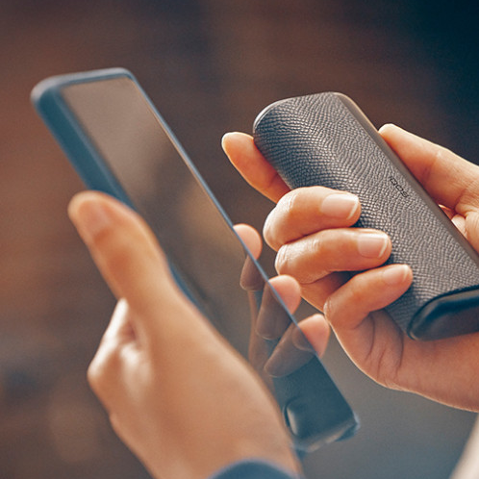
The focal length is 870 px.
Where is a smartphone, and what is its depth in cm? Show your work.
Position in the image: (193, 239)
Edges: (69, 74), (343, 438)
Apparent span = √((343 − 69)² + (438 − 74)²) = 456 px
Physical span ≈ 15.1 cm
Depth = focal length × physical span / apparent span = 870 × 15.1 / 456 = 28.8 cm
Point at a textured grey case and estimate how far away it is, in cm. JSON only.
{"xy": [379, 190], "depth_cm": 31.5}
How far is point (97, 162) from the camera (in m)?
0.270
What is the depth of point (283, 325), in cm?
30.2
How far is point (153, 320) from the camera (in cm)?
26.0
